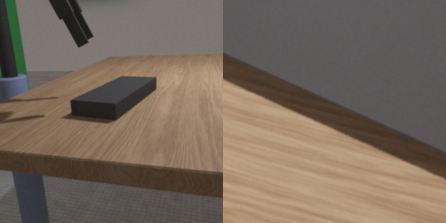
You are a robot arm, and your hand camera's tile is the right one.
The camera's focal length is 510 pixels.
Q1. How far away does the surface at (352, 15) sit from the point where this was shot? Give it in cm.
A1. Around 20.0 cm.

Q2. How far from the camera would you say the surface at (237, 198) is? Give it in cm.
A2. It's roughly 23.8 cm from the lens.

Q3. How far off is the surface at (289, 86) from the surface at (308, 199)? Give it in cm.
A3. approx 5.2 cm

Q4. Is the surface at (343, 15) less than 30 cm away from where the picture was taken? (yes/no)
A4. yes

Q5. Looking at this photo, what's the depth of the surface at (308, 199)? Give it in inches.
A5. That's 9.2 in.

